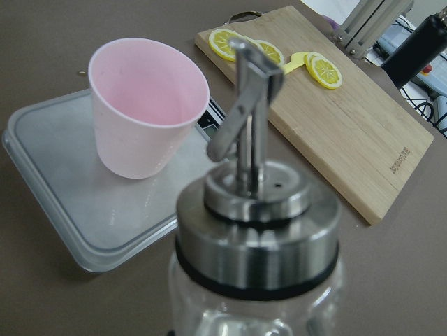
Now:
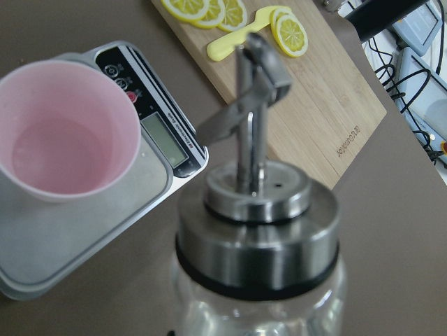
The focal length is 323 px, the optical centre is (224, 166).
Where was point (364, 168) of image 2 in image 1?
[423, 189]
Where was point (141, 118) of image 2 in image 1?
[200, 128]
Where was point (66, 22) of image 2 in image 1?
hidden
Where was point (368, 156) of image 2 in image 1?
[425, 178]
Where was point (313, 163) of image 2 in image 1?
[367, 177]
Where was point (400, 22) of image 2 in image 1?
[427, 75]
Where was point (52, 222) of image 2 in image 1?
[127, 199]
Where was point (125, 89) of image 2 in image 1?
hidden
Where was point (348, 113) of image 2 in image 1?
[394, 136]
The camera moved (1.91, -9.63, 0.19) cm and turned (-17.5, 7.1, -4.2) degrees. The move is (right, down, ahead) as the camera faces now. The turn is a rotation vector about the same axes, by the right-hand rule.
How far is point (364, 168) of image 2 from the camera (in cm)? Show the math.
Same point in image 1: (423, 189)
Lens distortion: small
Corrected for the turn = (423, 189) rotated by (17.5, -7.1, 4.2) degrees = (376, 103)
Parallax in y = 103 − 168 = -65 px
Pixels from centre = 103 − 166 = -63 px
Depth = (focal length × move down − pixels from centre × move ahead) / parallax = (323 × (-9.63) − (-63) × 0.19) / (-65) = (-3110.49 − (-11.97)) / (-65) = -3098.52 / (-65) = 47.7 cm
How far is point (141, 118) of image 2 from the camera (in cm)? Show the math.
Same point in image 1: (200, 128)
Lens distortion: small
Corrected for the turn = (200, 128) rotated by (17.5, -7.1, 4.2) degrees = (162, 16)
Parallax in y = 16 − 118 = -102 px
Pixels from centre = 16 − 166 = -150 px
Depth = (focal length × move down − pixels from centre × move ahead) / parallax = (323 × (-9.63) − (-150) × 0.19) / (-102) = (-3110.49 − (-28.5)) / (-102) = -3081.99 / (-102) = 30.2 cm
